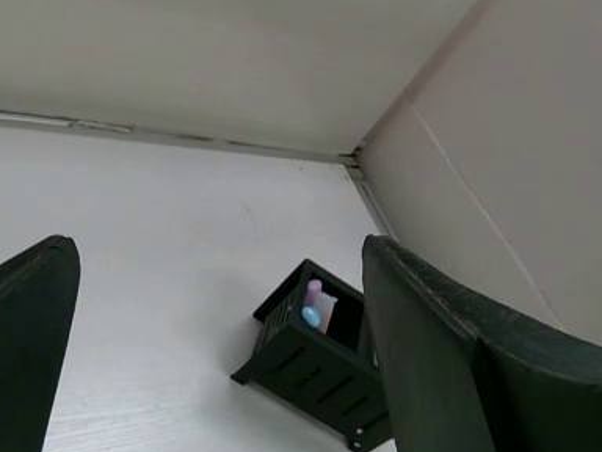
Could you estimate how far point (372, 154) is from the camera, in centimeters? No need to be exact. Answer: 118
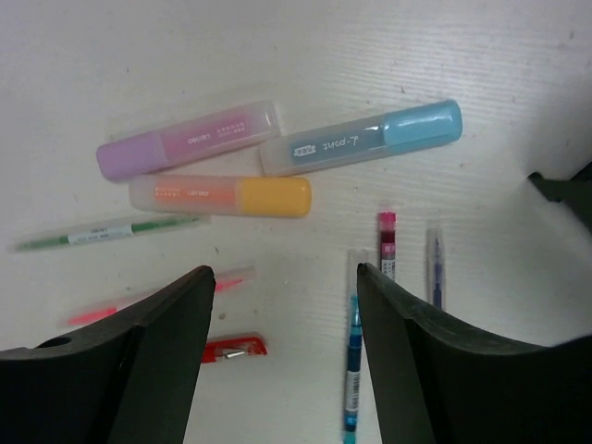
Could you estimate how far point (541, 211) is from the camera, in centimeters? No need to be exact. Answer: 22
